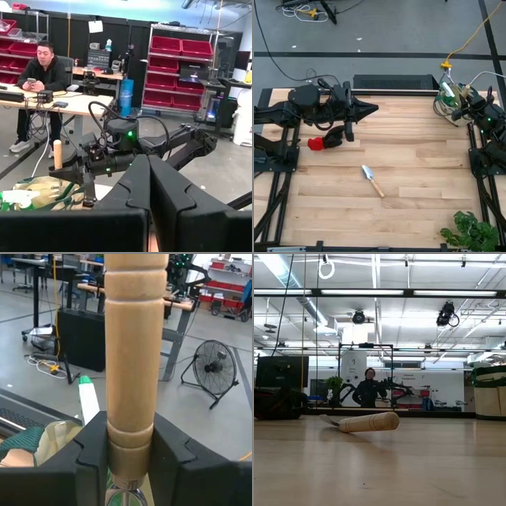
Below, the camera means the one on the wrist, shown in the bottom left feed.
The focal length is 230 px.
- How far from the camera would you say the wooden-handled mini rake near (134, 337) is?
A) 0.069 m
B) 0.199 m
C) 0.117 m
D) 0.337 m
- A) 0.069 m
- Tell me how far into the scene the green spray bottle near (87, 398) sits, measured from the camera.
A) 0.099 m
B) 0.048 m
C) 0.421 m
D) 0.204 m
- D) 0.204 m
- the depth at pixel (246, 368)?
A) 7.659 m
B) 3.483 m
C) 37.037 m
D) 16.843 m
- B) 3.483 m
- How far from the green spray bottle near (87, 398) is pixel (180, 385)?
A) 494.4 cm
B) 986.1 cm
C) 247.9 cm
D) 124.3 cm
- C) 247.9 cm
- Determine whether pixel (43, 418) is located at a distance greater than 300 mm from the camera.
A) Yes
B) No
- A) Yes
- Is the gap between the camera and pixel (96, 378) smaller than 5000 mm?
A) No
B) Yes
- B) Yes
